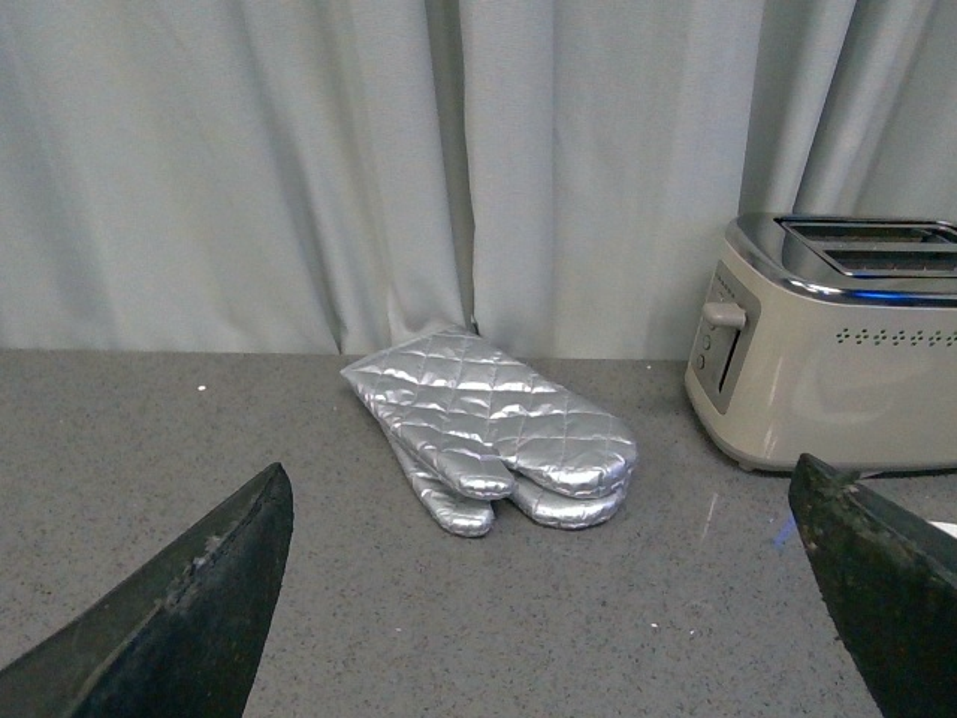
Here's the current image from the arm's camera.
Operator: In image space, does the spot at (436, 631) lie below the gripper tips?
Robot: yes
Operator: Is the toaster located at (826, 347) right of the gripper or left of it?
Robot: right
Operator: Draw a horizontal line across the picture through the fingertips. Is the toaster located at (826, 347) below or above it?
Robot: above
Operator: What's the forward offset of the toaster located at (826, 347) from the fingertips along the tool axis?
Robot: approx. 31.2 cm
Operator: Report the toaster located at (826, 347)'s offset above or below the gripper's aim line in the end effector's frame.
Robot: down: 14.2 cm
